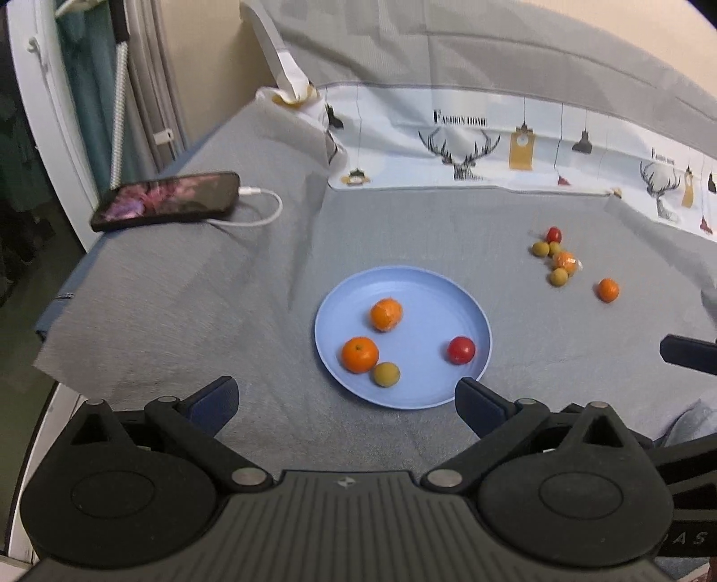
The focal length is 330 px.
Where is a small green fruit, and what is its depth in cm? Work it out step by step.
Location: (386, 374)
Endpoints: (372, 379), (399, 370)
Apparent span = √((399 − 372)² + (379 − 370)²) = 28 px
True span ≈ 2.9 cm
Depth = focal length × true span ÷ apparent span = 330 × 2.9 ÷ 28 = 34.2 cm
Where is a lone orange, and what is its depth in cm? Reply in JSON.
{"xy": [607, 289], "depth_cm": 40.3}
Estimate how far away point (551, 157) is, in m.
0.637
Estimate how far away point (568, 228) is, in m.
0.526
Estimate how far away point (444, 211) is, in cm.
56.7
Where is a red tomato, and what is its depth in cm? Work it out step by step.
Location: (461, 350)
Endpoints: (460, 335), (460, 365)
Apparent span = 365 − 335 = 30 px
True span ≈ 3.2 cm
Depth = focal length × true span ÷ apparent span = 330 × 3.2 ÷ 30 = 35.2 cm
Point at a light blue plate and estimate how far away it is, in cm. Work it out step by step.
Location: (421, 371)
Endpoints: (314, 338), (491, 338)
Apparent span = 491 − 314 = 177 px
True span ≈ 19.8 cm
Depth = focal length × true span ÷ apparent span = 330 × 19.8 ÷ 177 = 36.9 cm
